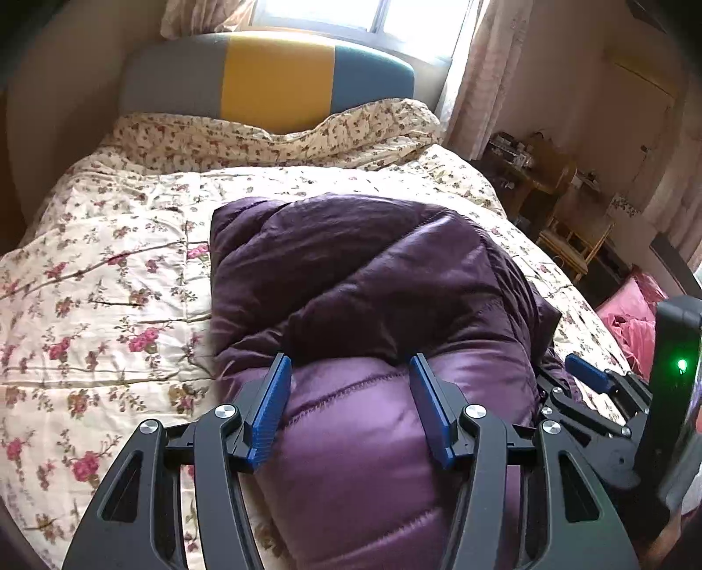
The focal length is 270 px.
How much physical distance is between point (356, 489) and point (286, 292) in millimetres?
95

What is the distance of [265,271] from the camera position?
13.5 centimetres

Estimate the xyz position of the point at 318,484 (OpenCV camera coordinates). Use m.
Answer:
(-0.011, 0.067, 0.077)

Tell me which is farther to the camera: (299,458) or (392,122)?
(392,122)

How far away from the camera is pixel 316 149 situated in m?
0.799

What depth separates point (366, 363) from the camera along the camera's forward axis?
0.391 feet

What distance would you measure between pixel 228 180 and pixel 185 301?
345 millimetres

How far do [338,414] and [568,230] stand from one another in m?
1.855

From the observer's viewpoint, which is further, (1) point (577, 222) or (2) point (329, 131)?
(1) point (577, 222)

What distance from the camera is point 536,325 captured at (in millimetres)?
180

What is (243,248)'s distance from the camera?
14.1 cm

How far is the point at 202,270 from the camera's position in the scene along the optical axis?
23.1 centimetres

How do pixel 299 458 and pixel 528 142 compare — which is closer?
pixel 299 458

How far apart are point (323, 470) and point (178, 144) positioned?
2.947 feet

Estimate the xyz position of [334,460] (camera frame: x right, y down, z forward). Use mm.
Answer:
(-5, 58, 81)

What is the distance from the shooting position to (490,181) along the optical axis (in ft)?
4.540

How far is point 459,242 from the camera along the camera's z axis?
5.75 inches

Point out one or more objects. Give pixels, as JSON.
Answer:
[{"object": "cream floral quilt", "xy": [109, 263]}]
